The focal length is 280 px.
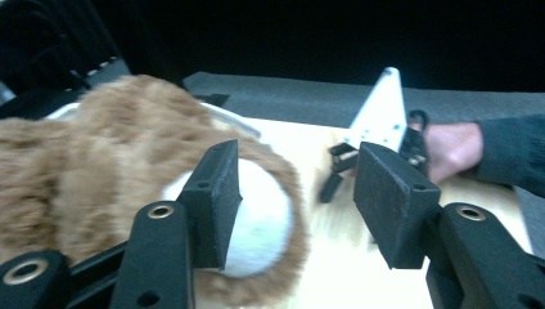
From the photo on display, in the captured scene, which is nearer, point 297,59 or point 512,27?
point 512,27

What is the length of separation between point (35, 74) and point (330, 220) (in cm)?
193.9

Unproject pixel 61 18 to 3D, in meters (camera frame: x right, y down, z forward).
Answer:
(-1.356, -0.874, 1.775)

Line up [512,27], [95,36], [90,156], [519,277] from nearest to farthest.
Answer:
[519,277]
[90,156]
[512,27]
[95,36]

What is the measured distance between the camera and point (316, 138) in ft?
1.524

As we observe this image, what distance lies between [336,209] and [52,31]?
3.412 ft

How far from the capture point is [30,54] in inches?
33.01

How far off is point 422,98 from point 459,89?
0.501 ft

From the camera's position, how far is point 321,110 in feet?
4.475

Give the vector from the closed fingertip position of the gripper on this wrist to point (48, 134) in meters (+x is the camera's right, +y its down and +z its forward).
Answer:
(-0.145, -0.020, 0.054)

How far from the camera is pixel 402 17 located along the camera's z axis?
1058 millimetres

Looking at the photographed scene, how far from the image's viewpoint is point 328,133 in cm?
46.9

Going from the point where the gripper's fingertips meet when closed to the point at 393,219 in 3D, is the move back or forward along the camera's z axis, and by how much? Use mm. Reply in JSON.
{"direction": "back", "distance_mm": 34}

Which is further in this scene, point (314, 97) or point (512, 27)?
point (314, 97)

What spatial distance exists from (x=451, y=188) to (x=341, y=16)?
97.8 centimetres

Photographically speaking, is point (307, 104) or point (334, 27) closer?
point (334, 27)

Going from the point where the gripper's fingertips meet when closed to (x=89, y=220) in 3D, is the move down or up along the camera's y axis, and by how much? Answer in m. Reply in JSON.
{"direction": "down", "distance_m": 0.028}

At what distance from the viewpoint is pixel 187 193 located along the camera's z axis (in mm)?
74

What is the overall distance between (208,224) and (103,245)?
0.106 metres

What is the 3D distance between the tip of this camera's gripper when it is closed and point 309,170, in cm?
31.2

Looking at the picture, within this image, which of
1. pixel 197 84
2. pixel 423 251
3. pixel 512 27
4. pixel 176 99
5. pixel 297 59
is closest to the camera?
pixel 423 251

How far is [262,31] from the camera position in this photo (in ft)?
4.227

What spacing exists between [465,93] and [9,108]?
192.1 cm

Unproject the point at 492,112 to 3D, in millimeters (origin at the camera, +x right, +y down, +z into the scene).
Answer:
(949, -182, 1191)

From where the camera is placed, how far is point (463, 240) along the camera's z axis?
0.060 metres

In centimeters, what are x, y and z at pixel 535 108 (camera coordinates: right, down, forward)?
(111.2, -19.6, 117.3)

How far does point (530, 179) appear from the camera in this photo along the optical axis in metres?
0.311
